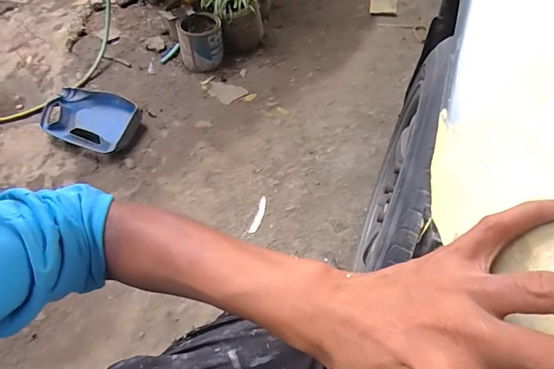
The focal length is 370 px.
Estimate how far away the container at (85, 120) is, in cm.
120.5
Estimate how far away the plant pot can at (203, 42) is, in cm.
134.7
